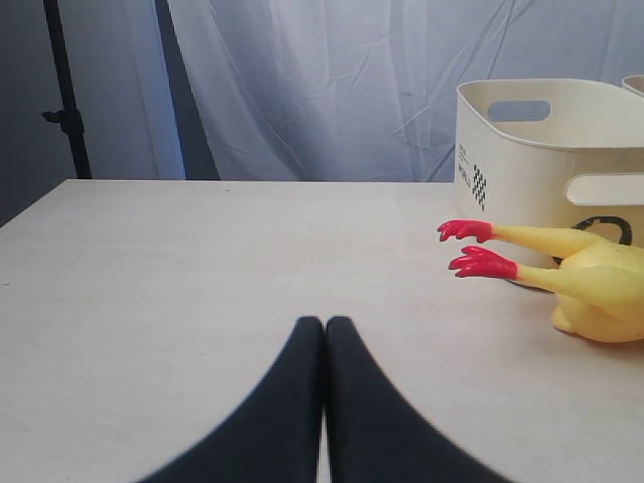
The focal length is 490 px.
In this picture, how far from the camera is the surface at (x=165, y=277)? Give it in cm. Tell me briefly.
Maybe 49.8 cm.
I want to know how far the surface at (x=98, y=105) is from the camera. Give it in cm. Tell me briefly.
About 102.9 cm.
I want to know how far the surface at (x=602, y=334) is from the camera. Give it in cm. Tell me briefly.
I'd say 38.0 cm.
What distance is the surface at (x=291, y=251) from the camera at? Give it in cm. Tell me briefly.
It's roughly 53.6 cm from the lens.
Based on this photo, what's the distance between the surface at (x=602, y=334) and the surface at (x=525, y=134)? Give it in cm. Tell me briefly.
About 32.1 cm apart.
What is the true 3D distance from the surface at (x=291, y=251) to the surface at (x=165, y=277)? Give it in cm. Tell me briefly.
That's roughly 13.1 cm.
